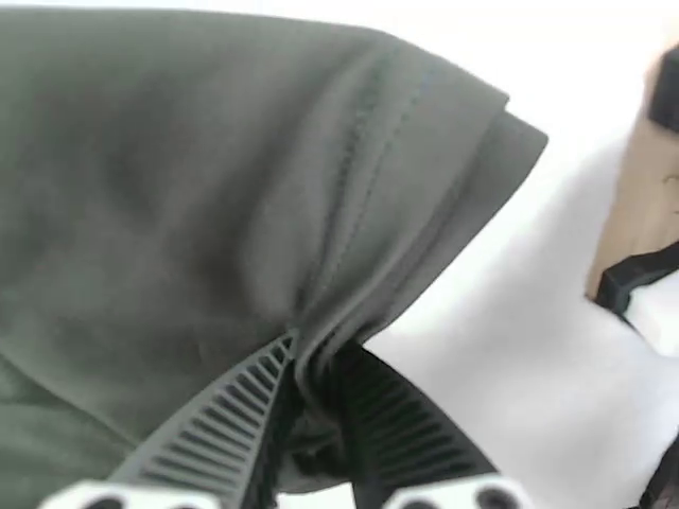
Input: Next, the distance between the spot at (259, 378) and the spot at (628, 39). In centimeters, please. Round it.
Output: About 10 centimetres.
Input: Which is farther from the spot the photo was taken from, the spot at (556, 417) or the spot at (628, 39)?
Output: The spot at (556, 417).
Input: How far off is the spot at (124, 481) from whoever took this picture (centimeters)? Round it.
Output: About 8 centimetres.
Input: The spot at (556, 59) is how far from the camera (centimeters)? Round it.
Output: About 9 centimetres.
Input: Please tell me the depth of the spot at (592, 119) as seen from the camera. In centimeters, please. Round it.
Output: About 10 centimetres.
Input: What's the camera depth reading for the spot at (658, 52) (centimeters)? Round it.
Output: About 10 centimetres.
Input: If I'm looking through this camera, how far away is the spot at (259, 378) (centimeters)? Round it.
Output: About 11 centimetres.
